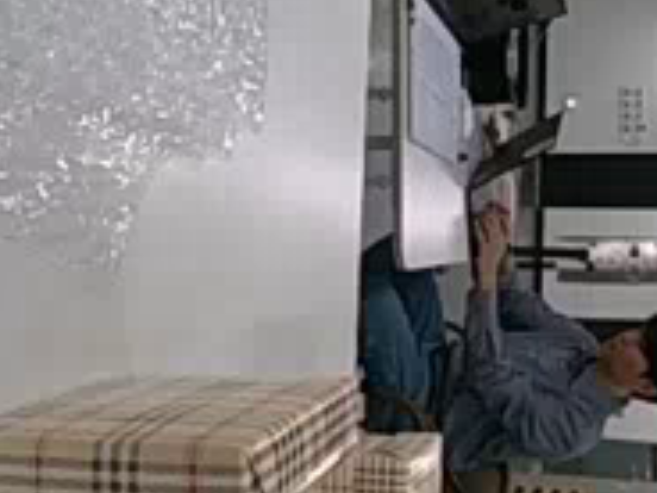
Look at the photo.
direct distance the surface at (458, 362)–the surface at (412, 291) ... 22 centimeters
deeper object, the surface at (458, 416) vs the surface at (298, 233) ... the surface at (458, 416)
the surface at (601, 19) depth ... 791 centimeters
